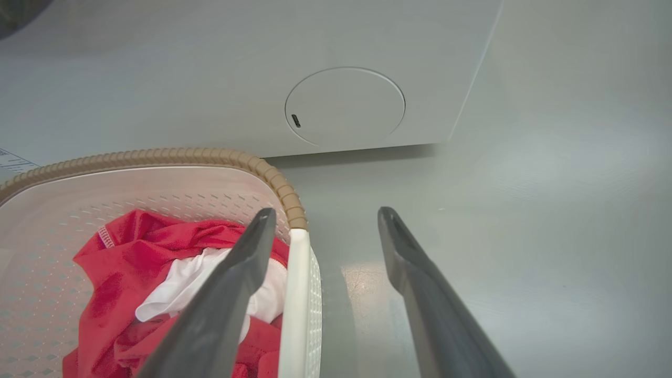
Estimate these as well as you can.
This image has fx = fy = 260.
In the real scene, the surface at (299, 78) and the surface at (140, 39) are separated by 0.113 m, point to point.
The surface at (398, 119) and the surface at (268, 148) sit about 0.144 m from each other.
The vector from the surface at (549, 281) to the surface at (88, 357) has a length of 0.404 m.
